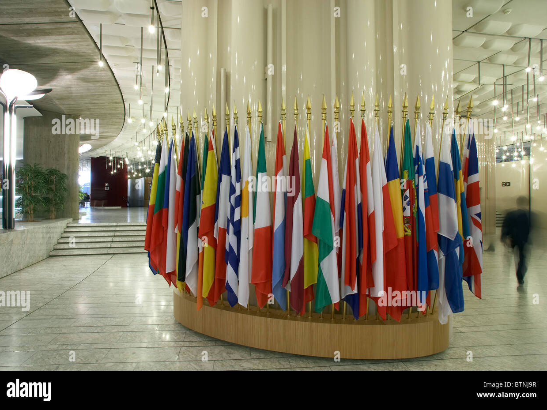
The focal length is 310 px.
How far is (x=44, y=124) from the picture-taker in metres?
10.9

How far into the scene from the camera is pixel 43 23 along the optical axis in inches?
212

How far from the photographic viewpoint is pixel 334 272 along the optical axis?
2699 millimetres

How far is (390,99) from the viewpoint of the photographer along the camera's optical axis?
2.86 metres

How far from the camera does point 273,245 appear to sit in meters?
2.85

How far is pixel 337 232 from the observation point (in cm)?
280

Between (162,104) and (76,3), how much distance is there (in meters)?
6.69

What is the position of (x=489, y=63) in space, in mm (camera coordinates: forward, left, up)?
(7781, -5360, 3498)

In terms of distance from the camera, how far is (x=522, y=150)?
38.2ft

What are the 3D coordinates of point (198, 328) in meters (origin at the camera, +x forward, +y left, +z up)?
(3.39, 0.82, -1.35)

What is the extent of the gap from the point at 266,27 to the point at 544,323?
15.6 feet

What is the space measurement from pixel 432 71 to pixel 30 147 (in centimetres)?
1268

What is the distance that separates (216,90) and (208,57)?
1.55ft

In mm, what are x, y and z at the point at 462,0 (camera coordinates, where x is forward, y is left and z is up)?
(5311, -3204, 3464)

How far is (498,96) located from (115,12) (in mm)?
10838

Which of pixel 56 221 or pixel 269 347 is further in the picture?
pixel 56 221

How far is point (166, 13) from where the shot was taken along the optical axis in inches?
234

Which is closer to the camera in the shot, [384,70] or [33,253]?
[384,70]

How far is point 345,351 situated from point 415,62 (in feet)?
9.28

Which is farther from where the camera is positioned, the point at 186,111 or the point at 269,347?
the point at 186,111

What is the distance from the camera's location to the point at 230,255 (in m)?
2.96
